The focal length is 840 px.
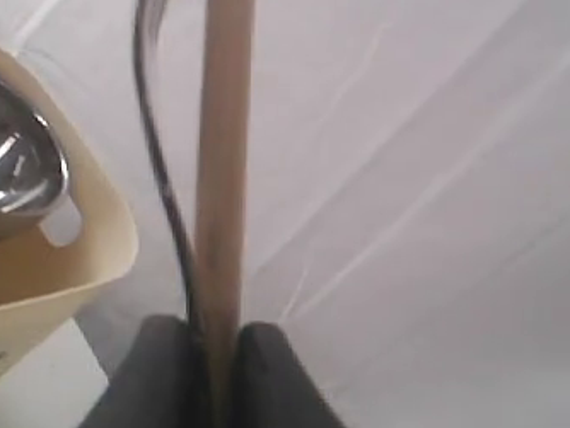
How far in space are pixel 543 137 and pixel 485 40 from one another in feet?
0.225

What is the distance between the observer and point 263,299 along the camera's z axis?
1.949ft

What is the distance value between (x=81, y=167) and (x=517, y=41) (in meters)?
0.266

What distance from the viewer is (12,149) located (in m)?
0.429

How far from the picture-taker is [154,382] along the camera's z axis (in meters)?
0.096

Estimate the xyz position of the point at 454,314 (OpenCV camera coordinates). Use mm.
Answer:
(103, 61, 528)

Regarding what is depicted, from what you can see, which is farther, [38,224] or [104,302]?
[104,302]

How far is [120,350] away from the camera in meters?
0.646

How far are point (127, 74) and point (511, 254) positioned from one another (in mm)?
322

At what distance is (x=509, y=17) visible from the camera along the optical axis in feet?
1.664

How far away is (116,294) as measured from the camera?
2.132ft

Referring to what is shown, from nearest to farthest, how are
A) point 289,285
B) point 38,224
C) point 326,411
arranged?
point 326,411 < point 38,224 < point 289,285

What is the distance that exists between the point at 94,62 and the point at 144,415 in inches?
24.20

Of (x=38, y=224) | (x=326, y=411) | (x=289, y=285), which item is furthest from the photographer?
(x=289, y=285)

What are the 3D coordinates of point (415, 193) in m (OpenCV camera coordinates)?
(0.082, -0.013, 0.539)

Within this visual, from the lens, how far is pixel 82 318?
0.664 metres

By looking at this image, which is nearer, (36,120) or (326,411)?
(326,411)

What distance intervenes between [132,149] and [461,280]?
0.272 metres

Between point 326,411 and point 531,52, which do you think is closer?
point 326,411

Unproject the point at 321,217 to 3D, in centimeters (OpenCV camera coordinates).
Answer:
(2.5, 0.2, 57.3)

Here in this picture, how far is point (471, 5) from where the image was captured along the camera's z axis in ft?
1.703

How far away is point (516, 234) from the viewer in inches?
20.07

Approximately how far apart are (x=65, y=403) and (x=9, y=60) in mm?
205
